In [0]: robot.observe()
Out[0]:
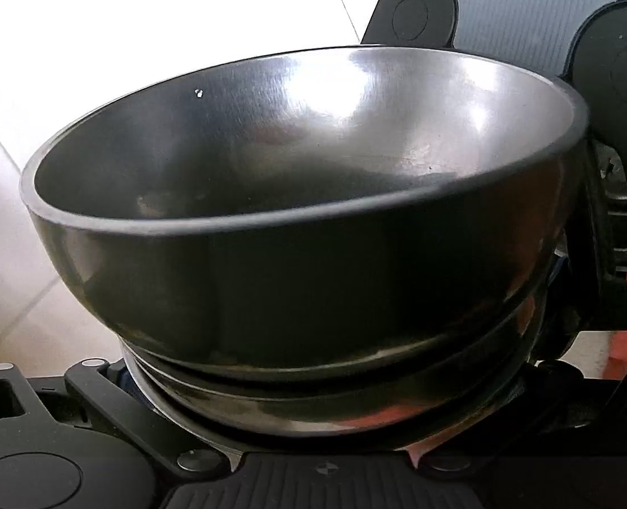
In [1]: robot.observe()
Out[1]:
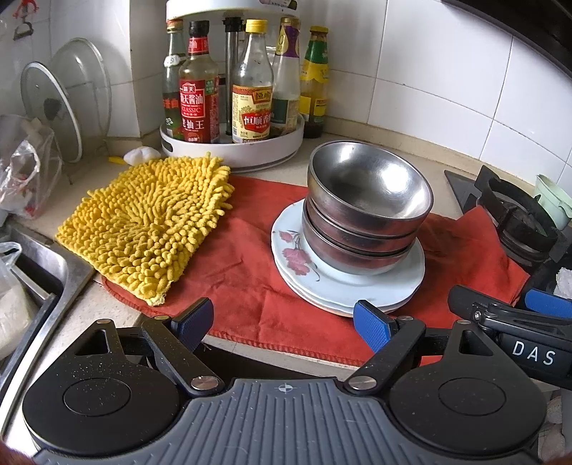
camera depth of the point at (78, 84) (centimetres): 33.1
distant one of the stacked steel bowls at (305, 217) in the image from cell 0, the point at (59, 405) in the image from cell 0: point at (59, 405) in the image from cell 0
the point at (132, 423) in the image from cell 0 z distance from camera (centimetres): 7.1
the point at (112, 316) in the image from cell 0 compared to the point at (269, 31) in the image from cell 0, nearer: point at (112, 316) in the image from cell 0
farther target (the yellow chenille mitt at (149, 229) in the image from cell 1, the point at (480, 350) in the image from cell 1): yellow chenille mitt at (149, 229) in the image from cell 1
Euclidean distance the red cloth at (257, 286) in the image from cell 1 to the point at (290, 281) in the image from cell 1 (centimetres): 3.6
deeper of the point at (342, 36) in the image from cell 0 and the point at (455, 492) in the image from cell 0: point at (342, 36) in the image from cell 0
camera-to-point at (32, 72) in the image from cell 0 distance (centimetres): 26.9
